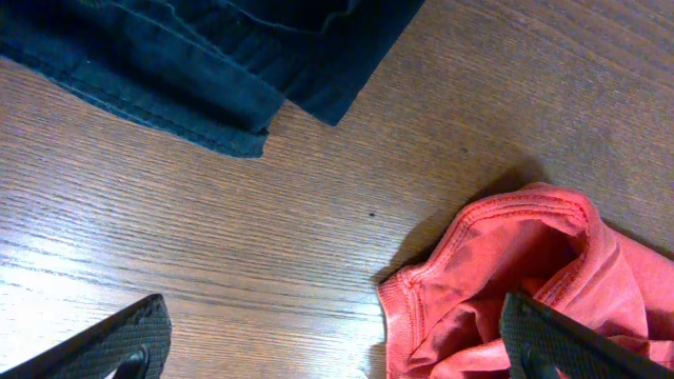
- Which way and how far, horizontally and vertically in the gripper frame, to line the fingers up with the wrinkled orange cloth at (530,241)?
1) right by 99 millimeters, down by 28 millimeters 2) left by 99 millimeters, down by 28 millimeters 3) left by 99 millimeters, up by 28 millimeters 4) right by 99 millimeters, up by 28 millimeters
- 1
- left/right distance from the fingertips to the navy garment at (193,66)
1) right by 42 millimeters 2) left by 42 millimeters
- 2
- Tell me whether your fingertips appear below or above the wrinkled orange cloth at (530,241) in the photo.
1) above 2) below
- 2
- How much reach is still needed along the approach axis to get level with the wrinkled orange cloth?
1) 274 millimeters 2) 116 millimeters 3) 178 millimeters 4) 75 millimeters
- 4
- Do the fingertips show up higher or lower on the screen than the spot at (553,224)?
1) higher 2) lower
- 2
